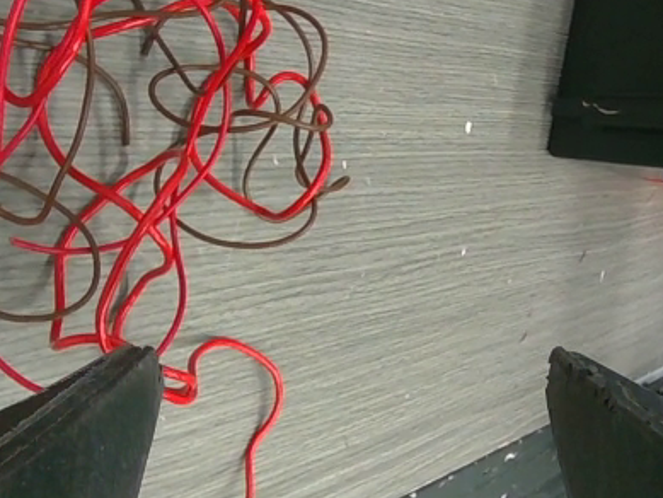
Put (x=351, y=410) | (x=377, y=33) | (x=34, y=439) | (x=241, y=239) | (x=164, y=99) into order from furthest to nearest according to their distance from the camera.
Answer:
(x=351, y=410) > (x=377, y=33) > (x=241, y=239) > (x=164, y=99) > (x=34, y=439)

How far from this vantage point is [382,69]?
0.279 metres

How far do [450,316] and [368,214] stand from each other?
8.4 cm

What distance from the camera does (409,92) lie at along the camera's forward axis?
0.292m

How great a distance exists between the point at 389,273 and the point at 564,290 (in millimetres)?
163

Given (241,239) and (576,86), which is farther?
(576,86)

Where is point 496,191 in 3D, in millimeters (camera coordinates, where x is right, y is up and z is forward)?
(87, 30, 347)

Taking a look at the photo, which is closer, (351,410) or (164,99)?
(164,99)

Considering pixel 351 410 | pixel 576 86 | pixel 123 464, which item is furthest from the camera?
pixel 576 86

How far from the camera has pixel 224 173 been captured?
0.784 ft

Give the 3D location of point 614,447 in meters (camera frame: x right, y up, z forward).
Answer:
(0.047, -0.033, 0.106)

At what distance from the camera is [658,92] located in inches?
12.27

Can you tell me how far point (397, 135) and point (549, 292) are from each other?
16.9cm

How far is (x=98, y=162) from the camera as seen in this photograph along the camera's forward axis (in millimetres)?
210

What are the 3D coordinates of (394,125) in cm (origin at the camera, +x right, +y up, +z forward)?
(2.7, 5.3, 28.9)

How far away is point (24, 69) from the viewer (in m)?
0.192

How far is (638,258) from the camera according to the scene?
1.564 ft

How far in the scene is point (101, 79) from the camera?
8.11 inches

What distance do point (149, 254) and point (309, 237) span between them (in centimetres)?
6.8

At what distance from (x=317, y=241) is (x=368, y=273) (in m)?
0.035

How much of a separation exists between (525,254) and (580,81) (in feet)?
0.321

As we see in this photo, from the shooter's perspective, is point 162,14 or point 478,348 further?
point 478,348

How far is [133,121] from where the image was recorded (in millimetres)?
215
